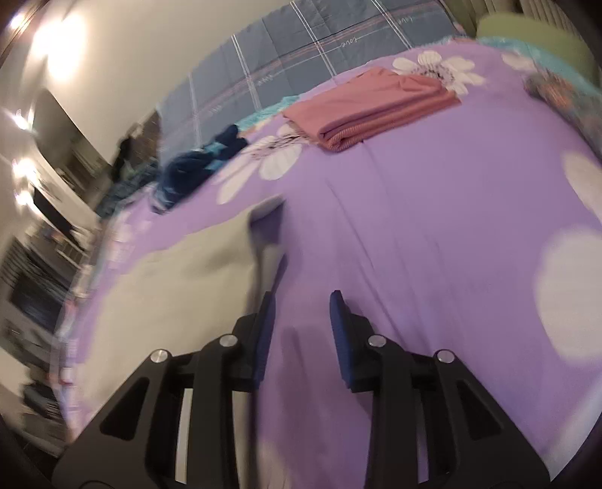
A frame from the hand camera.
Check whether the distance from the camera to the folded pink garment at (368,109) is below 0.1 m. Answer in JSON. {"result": false}
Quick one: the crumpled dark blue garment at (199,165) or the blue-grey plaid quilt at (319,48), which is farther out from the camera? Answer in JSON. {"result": "blue-grey plaid quilt"}
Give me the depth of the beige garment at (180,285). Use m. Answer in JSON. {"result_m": 0.219}
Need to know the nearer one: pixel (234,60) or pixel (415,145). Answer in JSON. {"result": "pixel (415,145)"}
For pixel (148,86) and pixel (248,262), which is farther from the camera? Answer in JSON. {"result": "pixel (148,86)"}
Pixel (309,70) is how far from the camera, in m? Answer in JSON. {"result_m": 0.708}
